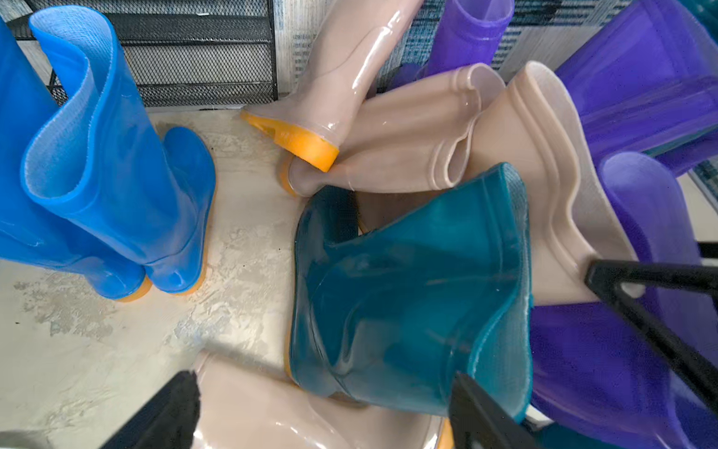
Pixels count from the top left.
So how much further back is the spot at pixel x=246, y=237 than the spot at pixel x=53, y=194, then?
285 millimeters

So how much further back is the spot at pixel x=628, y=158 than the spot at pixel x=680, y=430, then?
35 millimeters

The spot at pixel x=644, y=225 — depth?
202 millimeters

